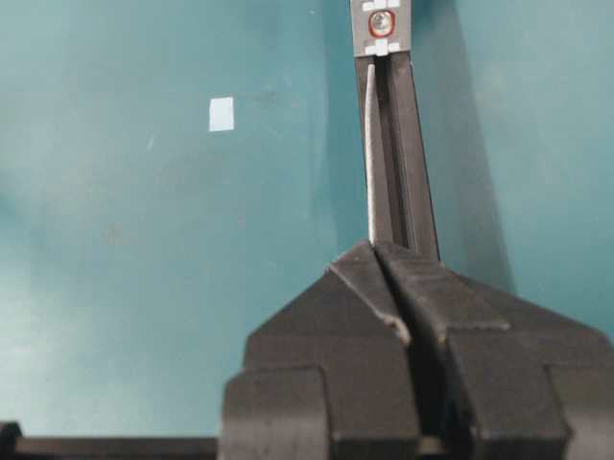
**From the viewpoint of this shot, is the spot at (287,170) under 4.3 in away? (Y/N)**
N.

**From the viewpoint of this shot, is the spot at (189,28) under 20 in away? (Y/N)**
Y.

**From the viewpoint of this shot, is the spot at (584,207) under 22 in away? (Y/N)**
Y.

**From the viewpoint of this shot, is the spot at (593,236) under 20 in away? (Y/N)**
Y.

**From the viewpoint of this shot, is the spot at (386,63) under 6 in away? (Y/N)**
N.

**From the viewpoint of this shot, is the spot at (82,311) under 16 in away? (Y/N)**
Y.

